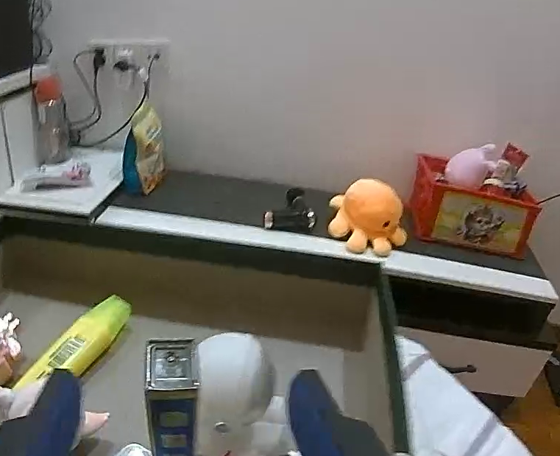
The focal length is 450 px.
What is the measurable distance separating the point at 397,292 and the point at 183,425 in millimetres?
959

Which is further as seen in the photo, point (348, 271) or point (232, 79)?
point (232, 79)

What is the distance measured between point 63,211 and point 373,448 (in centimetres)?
104.2

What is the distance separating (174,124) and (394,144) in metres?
0.631

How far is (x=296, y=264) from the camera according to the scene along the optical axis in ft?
0.983

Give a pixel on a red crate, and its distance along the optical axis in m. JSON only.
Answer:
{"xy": [475, 211], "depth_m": 1.081}

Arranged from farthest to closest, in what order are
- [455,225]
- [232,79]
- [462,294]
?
[232,79]
[455,225]
[462,294]

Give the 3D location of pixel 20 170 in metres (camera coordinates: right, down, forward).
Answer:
(-0.713, -0.174, 1.116)

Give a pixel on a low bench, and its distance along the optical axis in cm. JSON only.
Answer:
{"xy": [471, 269], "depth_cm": 103.1}

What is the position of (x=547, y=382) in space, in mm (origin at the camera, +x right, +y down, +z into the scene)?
(920, 472, 1262)

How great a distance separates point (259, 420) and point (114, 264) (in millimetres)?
162

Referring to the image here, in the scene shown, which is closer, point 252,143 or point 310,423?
point 310,423

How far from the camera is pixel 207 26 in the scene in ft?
3.738

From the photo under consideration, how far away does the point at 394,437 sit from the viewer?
187 mm

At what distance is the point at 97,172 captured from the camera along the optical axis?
3.815 feet

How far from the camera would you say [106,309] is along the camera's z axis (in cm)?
27.1

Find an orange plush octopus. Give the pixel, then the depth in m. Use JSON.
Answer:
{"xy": [368, 214], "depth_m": 1.028}

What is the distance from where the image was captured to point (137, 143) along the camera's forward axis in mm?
1109

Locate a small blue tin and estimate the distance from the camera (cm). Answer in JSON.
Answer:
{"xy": [171, 417], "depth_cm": 12.0}

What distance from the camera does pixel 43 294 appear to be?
0.300 meters

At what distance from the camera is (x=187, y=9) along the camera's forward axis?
3.674ft
